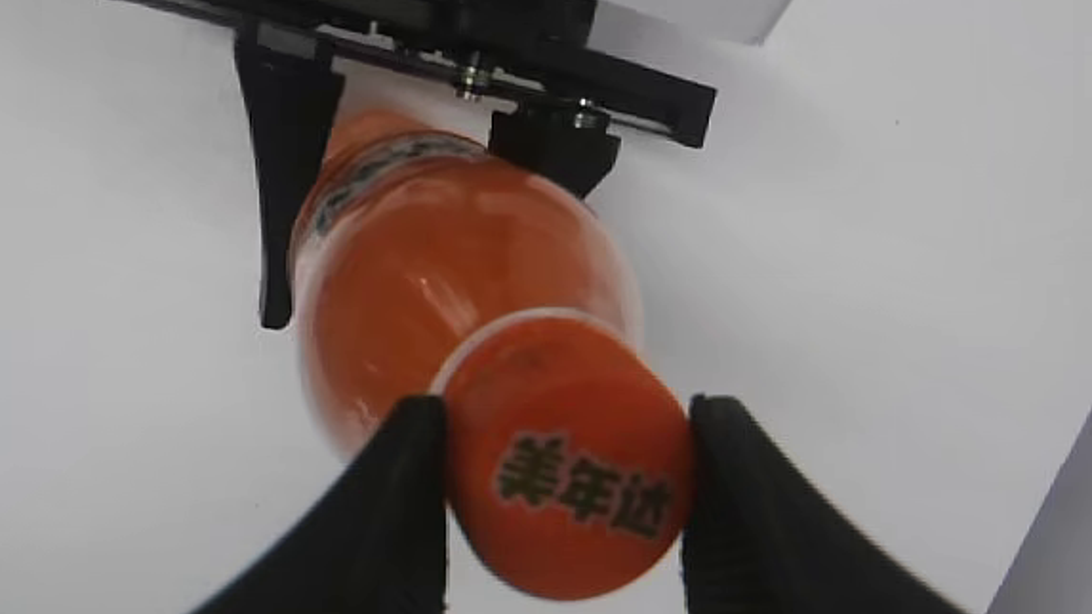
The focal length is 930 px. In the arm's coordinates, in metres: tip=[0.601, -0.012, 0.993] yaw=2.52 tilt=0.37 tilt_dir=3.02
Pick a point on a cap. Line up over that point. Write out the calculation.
Cap: pixel (566, 492)
Spot straight below the gripper: (571, 471)
Offset right in the picture ≈ -0.005 m
Offset up in the picture ≈ 0.005 m (measured in the arm's xy plane; from this camera angle, the point appears below the landing spot)
Picture right, in the arm's axes = (cos(yaw), sin(yaw)) = (cos(2.52), sin(2.52)) = (-0.813, 0.582)
Picture up, in the arm's axes = (-sin(yaw), cos(yaw)) = (-0.582, -0.813)
Move = offset right · picture right + offset up · picture up = -0.005 · (-0.813, 0.582) + 0.005 · (-0.582, -0.813) = (0.001, -0.007) m
Goal = tip + move = (0.601, -0.012) + (0.001, -0.007) = (0.602, -0.019) m
Length of the move = √(0.001² + (-0.007)²) = 0.007 m
Lined up before the move (within 0.02 m)? 0.007 < 0.02, so yes
